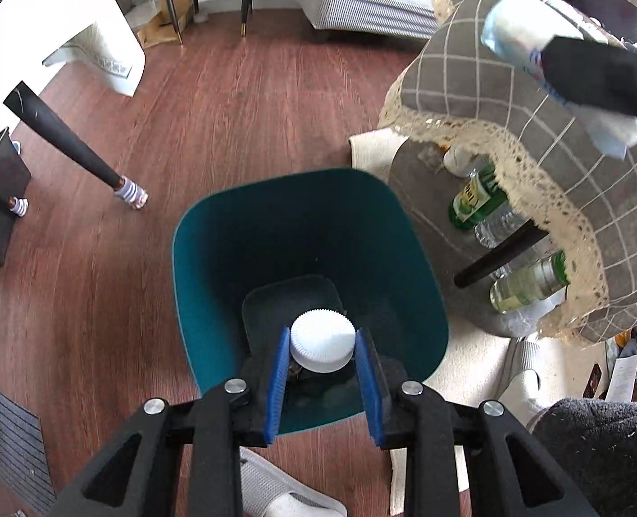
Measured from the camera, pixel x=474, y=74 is 0.178 meters away.
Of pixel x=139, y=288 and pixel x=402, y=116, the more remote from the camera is pixel x=139, y=288.
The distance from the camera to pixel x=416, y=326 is 0.273 meters.
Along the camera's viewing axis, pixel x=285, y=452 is 0.403 meters out.
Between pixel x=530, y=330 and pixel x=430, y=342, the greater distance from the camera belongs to pixel x=530, y=330.
